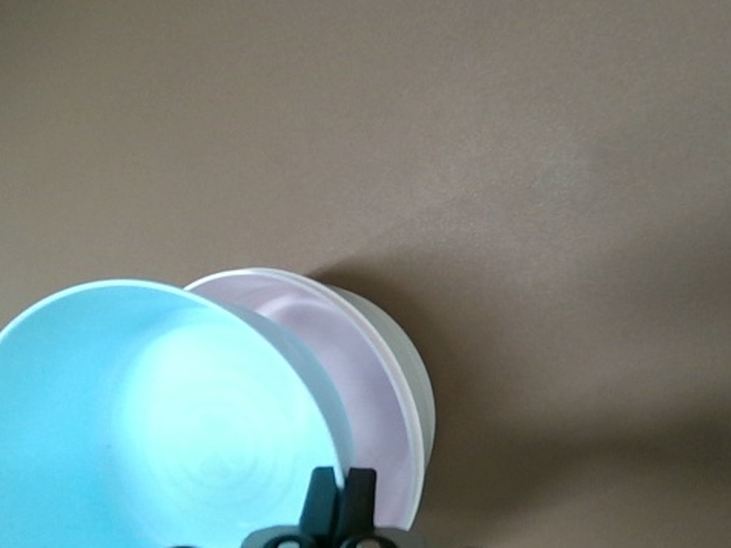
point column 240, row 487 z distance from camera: 200 mm
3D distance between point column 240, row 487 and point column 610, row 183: 163 mm
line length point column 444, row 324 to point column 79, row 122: 214 mm
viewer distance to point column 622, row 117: 197 mm
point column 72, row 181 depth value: 311 mm
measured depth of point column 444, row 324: 230 mm
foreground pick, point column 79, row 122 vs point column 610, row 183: point column 610, row 183
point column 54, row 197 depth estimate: 318 mm
